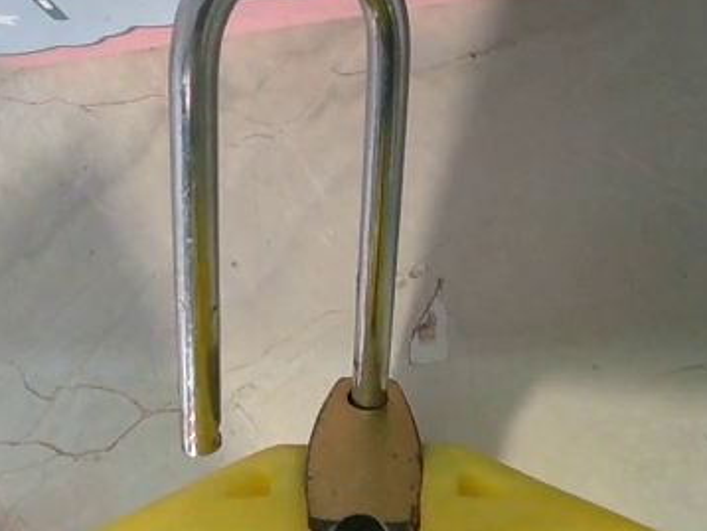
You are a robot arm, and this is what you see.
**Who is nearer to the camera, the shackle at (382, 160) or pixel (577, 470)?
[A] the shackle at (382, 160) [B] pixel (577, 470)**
A

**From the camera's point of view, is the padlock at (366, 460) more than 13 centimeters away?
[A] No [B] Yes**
A

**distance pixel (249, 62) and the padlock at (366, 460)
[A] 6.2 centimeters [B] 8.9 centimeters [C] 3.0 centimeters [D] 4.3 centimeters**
A

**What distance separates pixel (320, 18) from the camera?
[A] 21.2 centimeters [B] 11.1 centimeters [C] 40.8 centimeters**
B

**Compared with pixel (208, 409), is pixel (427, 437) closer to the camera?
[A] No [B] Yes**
A

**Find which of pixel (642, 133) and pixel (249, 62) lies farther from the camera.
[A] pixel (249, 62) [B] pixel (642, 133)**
A

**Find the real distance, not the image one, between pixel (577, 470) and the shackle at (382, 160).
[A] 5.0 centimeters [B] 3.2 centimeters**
A

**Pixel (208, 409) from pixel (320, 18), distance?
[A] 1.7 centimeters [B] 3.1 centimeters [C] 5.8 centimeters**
C

